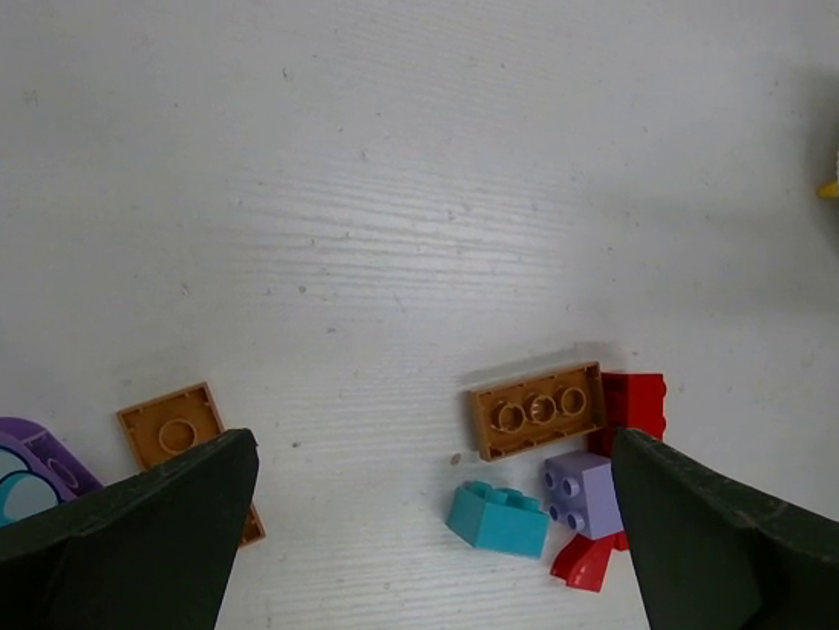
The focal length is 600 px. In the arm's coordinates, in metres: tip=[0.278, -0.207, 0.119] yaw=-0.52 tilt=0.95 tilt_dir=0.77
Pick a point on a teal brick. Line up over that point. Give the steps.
Teal brick: pixel (501, 520)
Going straight down, the gripper lands at: (347, 417)
Gap right in the image: about 0.057 m
Gap up in the image: about -0.042 m
Image right, in the arm's axes = (cos(yaw), sin(yaw)) = (cos(-0.52), sin(-0.52)) = (0.868, -0.497)
Image up, in the arm's axes = (-sin(yaw), cos(yaw)) = (0.497, 0.868)
Move = gap right * image right + gap up * image up = 0.057 * (0.868, -0.497) + (-0.042) * (0.497, 0.868) = (0.029, -0.065) m
Goal = tip + move = (0.278, -0.207) + (0.029, -0.065) = (0.307, -0.272) m
Length of the move = sqrt(0.029^2 + (-0.065)^2) = 0.071 m
Lined up to begin with (within 0.02 m)? 0.071 >= 0.02, so no
